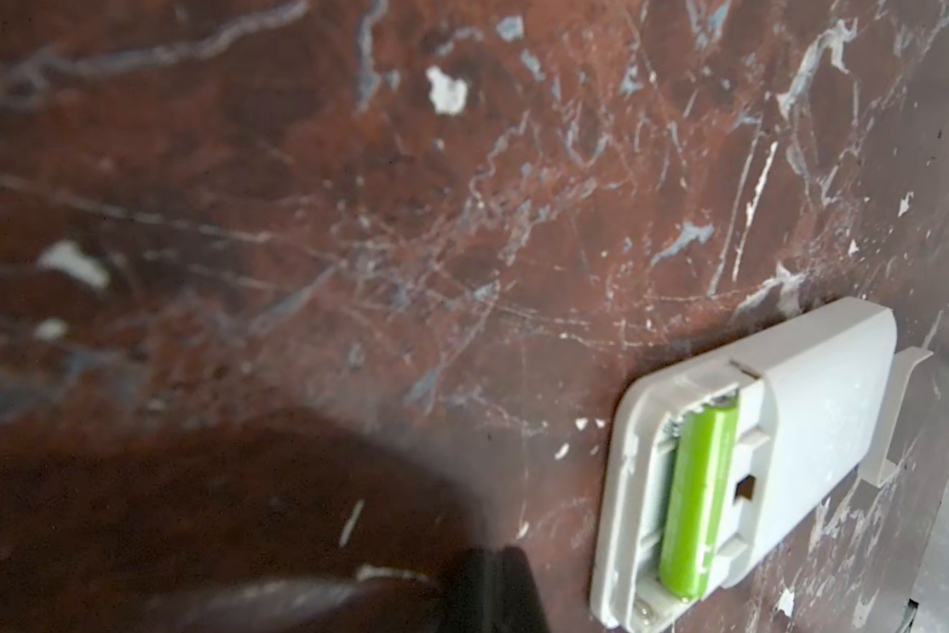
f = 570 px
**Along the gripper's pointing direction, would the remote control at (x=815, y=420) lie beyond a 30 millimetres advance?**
Yep

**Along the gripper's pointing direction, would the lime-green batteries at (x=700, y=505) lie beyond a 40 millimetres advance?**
Nope

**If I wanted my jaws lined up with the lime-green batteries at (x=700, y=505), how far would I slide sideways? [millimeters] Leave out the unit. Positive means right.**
+42

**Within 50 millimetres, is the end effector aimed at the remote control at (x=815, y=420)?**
Nope

